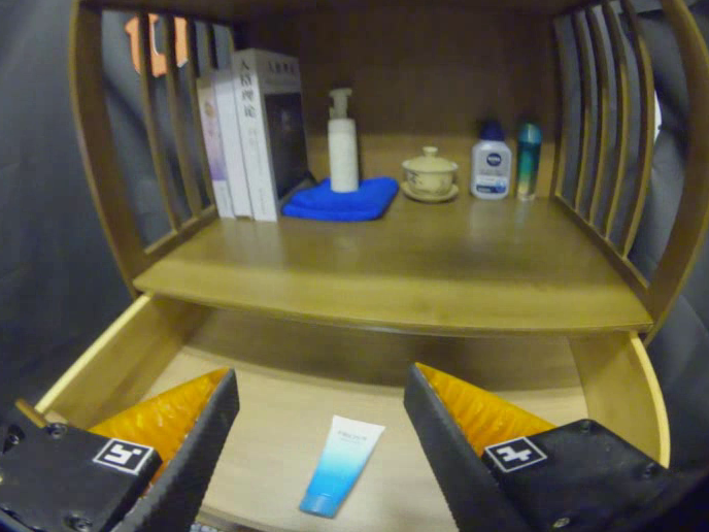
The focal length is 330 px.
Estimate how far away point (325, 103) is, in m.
0.50
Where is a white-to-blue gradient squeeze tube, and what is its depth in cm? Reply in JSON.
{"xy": [341, 465], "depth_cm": 22.7}
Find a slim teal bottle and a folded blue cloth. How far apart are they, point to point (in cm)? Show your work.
Slim teal bottle: pixel (529, 161), depth ≈ 42.9 cm
Folded blue cloth: pixel (341, 199), depth ≈ 45.8 cm
Offset across the image ≈ 30.2 cm
Depth offset = 45.8 − 42.9 = 2.9 cm
Straight-line distance = √(offset across the image² + depth offset²) = √(30.2² + 2.9²) = 30.3 cm
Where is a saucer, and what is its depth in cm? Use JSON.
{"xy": [431, 199], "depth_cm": 47.3}
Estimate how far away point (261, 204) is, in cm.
45.4
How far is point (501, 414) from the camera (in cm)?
8.9
